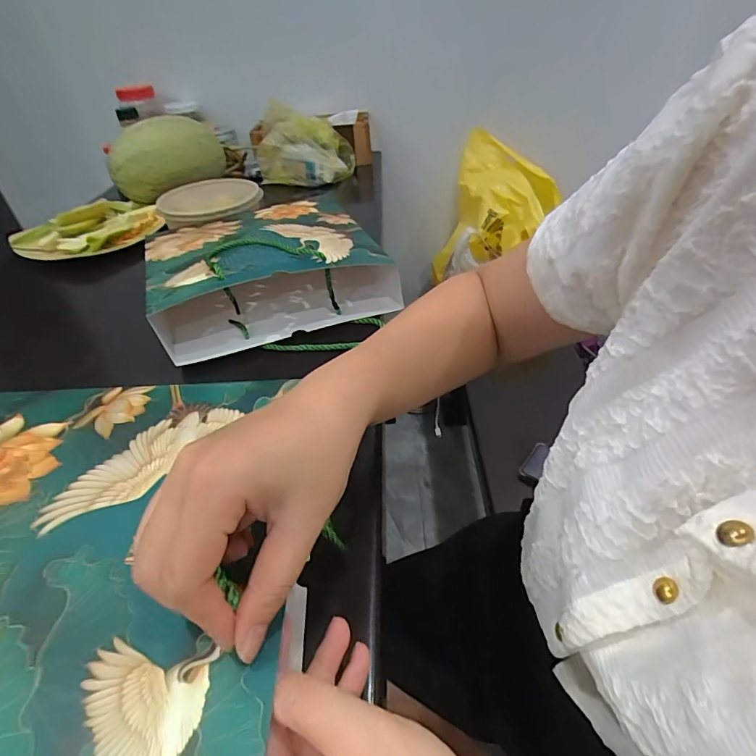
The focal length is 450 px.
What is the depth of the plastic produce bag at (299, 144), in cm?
90.1
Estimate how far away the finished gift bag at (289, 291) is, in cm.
53.0
